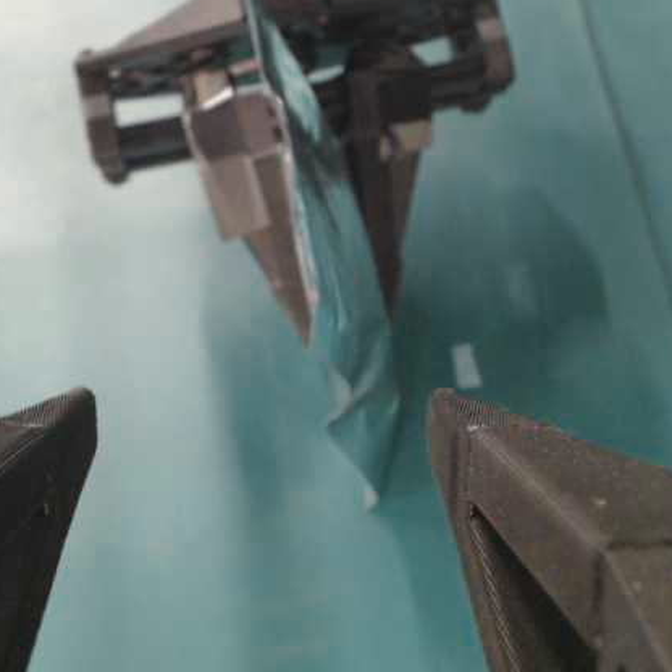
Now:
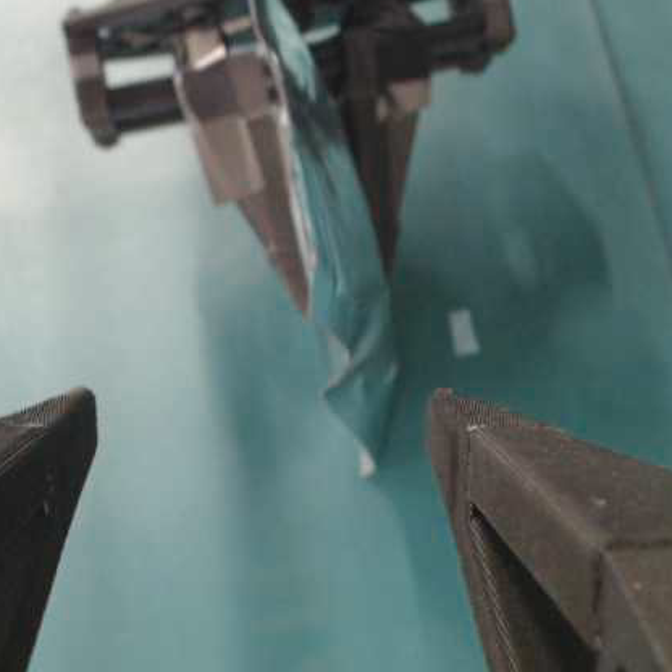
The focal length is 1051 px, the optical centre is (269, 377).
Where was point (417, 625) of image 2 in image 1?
[418, 656]
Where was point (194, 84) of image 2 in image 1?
[202, 124]
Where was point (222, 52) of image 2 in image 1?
[229, 92]
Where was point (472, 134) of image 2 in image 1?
[473, 172]
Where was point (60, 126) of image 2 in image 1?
[71, 163]
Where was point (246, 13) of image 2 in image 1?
[251, 55]
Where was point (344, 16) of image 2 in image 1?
[348, 57]
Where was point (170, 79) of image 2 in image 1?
[178, 119]
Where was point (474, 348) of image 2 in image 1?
[476, 382]
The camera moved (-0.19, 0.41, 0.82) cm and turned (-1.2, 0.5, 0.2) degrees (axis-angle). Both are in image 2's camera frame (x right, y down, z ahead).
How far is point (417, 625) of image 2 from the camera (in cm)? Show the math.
In image 1: (418, 656)
Lens distortion: small
Without the rotation = (418, 656) rotated by (1.2, -0.5, -0.2) degrees = (409, 632)
Parallax in x = 409 - 417 = -8 px, too small to triangulate
Depth by eye ≈ 37.7 cm
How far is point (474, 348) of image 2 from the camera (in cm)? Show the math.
In image 1: (476, 382)
Lens distortion: small
Without the rotation = (476, 382) rotated by (1.2, -0.5, -0.2) degrees = (466, 359)
Parallax in y = 359 - 348 = 11 px
Pixels from centre = 359 - 377 = -18 px
Depth = (focal length * move down - pixels from centre * move ahead) / parallax = (1051 * 0.41 - (-18) * 0.82) / 11 = (430.91 - (-14.76)) / 11 = 445.67 / 11 = 40.5 cm
